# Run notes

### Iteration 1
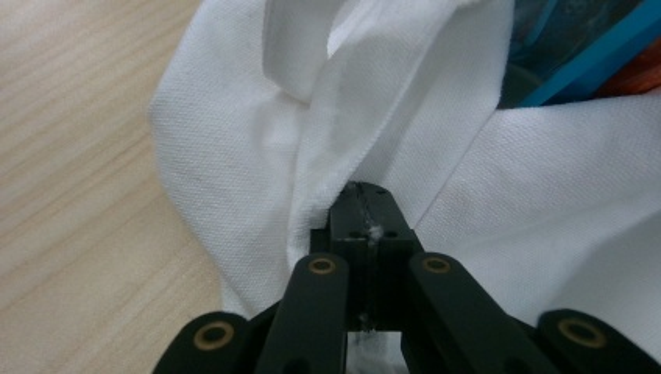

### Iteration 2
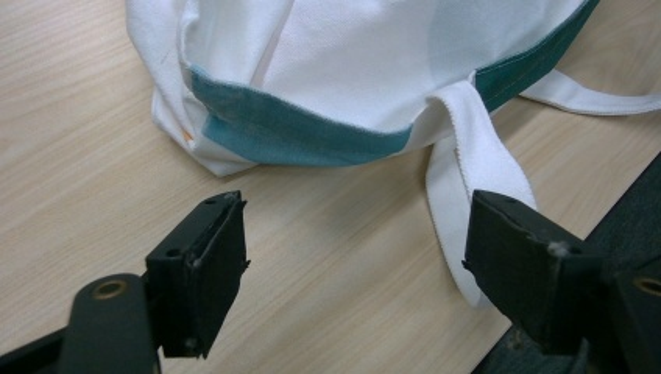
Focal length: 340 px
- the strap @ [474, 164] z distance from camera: 5.0 inches
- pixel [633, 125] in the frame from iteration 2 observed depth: 8.7 inches
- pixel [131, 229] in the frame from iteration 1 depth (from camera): 4.6 inches
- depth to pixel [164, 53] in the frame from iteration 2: 6.5 inches
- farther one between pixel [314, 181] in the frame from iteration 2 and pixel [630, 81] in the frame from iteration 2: pixel [630, 81] in the frame from iteration 2
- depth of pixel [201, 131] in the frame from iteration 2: 6.1 inches
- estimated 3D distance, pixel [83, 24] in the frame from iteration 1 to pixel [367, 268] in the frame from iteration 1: 6.1 inches
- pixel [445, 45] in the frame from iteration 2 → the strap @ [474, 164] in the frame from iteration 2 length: 3.1 inches
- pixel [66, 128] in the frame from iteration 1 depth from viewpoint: 4.9 inches
